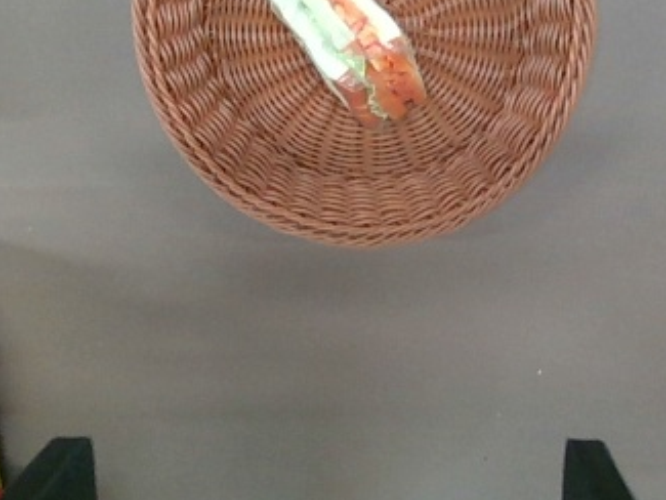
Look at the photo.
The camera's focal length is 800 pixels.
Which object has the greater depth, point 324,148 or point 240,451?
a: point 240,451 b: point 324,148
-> a
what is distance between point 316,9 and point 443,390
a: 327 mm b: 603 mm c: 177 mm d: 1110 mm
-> a
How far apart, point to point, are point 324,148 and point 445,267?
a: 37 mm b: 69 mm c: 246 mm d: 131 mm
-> d
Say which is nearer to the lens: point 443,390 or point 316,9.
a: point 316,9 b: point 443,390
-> a
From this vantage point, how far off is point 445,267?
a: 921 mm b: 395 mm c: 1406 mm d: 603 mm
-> d
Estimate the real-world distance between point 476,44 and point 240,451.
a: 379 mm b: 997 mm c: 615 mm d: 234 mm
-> a
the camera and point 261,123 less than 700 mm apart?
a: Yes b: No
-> a
